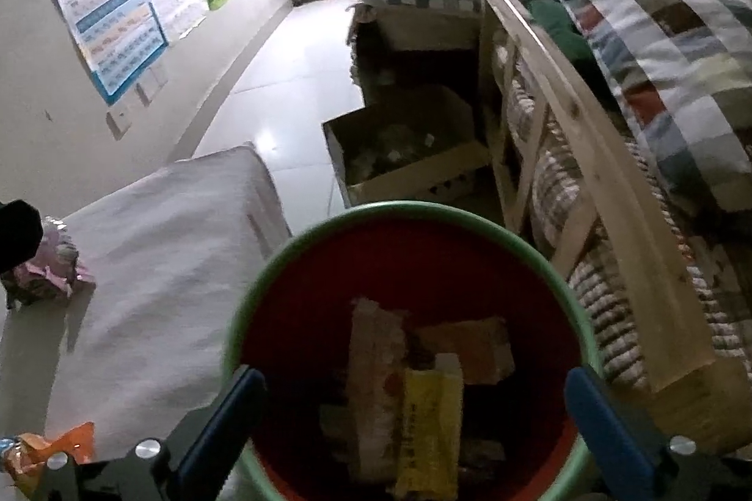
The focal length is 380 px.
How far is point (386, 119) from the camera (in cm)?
78.5
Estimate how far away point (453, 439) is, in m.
0.283
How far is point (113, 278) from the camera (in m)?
0.304
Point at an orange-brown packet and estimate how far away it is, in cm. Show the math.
Position in the image: (473, 347)
Endpoints: (461, 321), (469, 385)
Apparent span = sqrt((469 - 461)^2 + (385 - 321)^2) = 64 px
Real span ≈ 5.8 cm
Depth = focal length * real span / apparent span = 380 * 5.8 / 64 = 34.4 cm
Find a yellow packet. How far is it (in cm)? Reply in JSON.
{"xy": [427, 440], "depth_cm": 28.4}
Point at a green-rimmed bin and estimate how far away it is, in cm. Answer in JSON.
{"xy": [271, 270], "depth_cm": 24.7}
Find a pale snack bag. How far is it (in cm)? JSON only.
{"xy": [373, 387], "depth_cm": 30.9}
